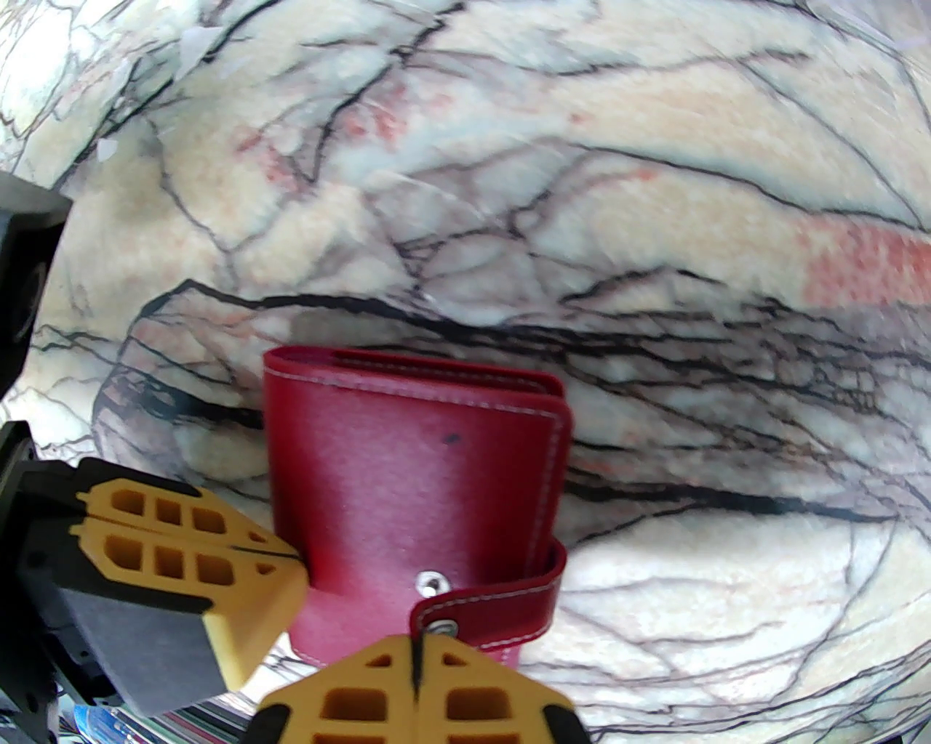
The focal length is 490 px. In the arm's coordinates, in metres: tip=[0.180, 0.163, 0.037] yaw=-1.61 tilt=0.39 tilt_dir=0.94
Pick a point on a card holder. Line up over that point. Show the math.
Card holder: at (418, 474)
Where the gripper would land: (433, 613)
Error right in the image ~ -0.010 m
Error up in the image ~ 0.022 m
Image right, in the arm's axes = (cos(yaw), sin(yaw)) = (cos(-1.61), sin(-1.61)) = (-0.039, -0.999)
Image up, in the arm's axes = (-sin(yaw), cos(yaw)) = (0.999, -0.039)
Move = error right * image right + error up * image up = -0.010 * (-0.039, -0.999) + 0.022 * (0.999, -0.039) = (0.022, 0.009) m
Target = tip + move = (0.180, 0.163) + (0.022, 0.009) = (0.202, 0.172) m
Length of the move = sqrt(0.022**2 + 0.009**2) = 0.024 m
Lined up already (within 0.02 m)? 0.024 >= 0.02, so no
